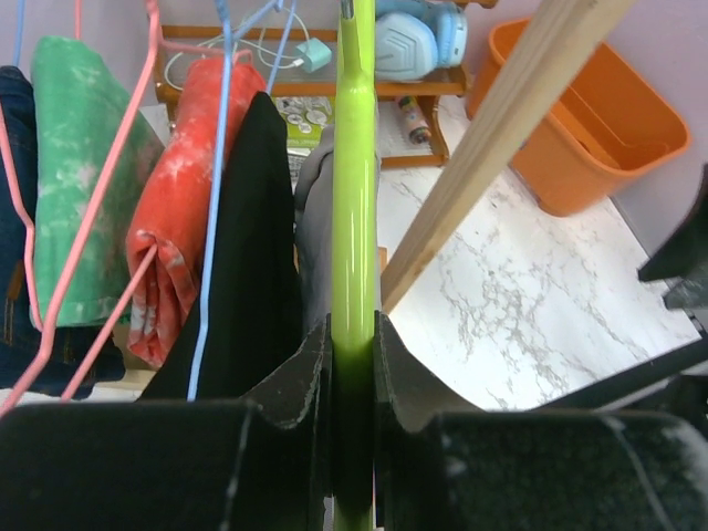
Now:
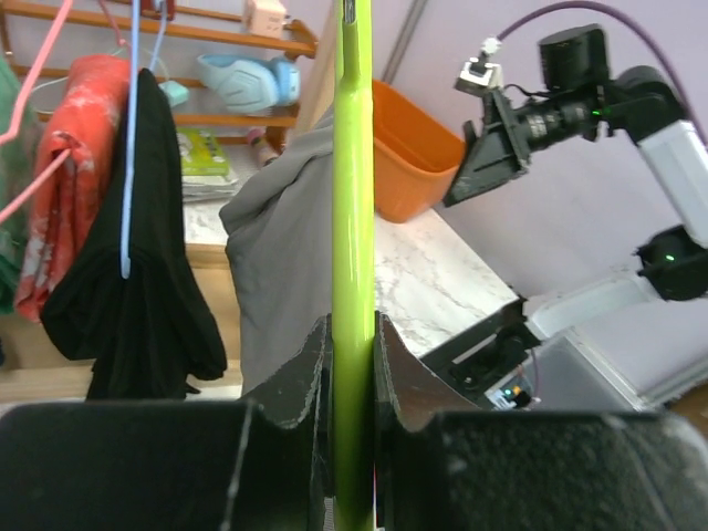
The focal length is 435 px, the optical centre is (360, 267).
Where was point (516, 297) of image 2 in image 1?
[697, 335]
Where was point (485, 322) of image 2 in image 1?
[644, 365]
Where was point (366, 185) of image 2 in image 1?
moved
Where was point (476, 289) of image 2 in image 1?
[644, 318]
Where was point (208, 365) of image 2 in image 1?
hidden
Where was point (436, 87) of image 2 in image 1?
[658, 32]
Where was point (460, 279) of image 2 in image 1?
[625, 302]
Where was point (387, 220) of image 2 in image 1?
[547, 212]
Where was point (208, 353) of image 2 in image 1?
hidden
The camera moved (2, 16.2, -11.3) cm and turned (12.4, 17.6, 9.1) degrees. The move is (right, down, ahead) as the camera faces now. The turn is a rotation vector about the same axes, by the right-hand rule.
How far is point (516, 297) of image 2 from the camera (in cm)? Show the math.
In image 1: (697, 335)
Lens distortion: small
Corrected for the turn = (697, 335) rotated by (-12.4, -17.6, -9.1) degrees = (541, 377)
Parallax in y = 377 − 297 = 80 px
Pixels from centre = 377 − 267 = 110 px
Depth = (focal length × move down − pixels from centre × move ahead) / parallax = (435 × 16.2 − 110 × (-11.3)) / 80 = (7047 − (-1243)) / 80 = 8290 / 80 = 103.6 cm
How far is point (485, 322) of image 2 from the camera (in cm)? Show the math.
In image 1: (644, 365)
Lens distortion: small
Corrected for the turn = (644, 365) rotated by (-12.4, -17.6, -9.1) degrees = (509, 415)
Parallax in y = 415 − 322 = 93 px
Pixels from centre = 415 − 267 = 148 px
Depth = (focal length × move down − pixels from centre × move ahead) / parallax = (435 × 16.2 − 148 × (-11.3)) / 93 = (7047 − (-1672.4)) / 93 = 8719.4 / 93 = 93.8 cm
